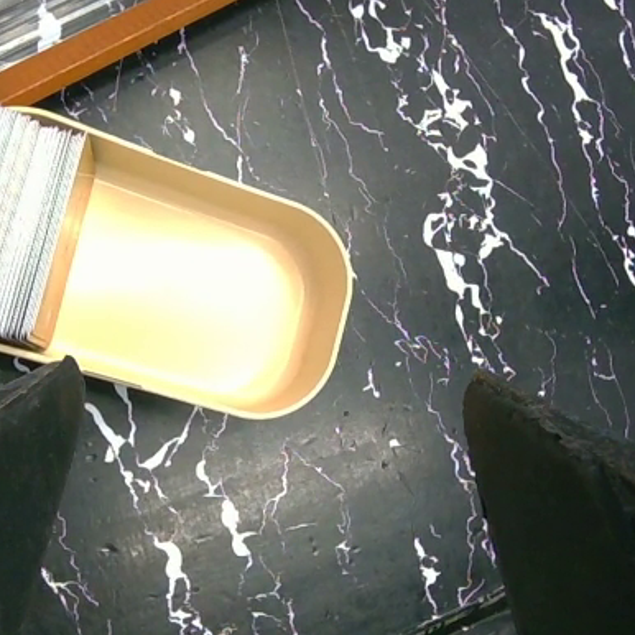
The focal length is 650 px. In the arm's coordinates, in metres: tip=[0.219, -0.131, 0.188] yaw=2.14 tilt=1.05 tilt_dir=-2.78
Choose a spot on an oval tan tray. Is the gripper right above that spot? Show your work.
Oval tan tray: pixel (208, 296)
Going straight down, the gripper lands at: (161, 383)
Error right in the image ≈ 0.023 m
Error up in the image ≈ 0.043 m
Image right, in the arm's axes = (cos(yaw), sin(yaw)) = (cos(2.14), sin(2.14)) = (-0.539, 0.842)
Image up, in the arm's axes = (-sin(yaw), cos(yaw)) = (-0.842, -0.539)
Move = error right * image right + error up * image up = 0.023 * (-0.539, 0.842) + 0.043 * (-0.842, -0.539) = (-0.049, -0.004) m
Target = tip + move = (0.219, -0.131) + (-0.049, -0.004) = (0.170, -0.135) m
Length of the move = sqrt((-0.049)^2 + (-0.004)^2) = 0.049 m
Lined up (within 0.02 m)? 0.049 >= 0.02, so no
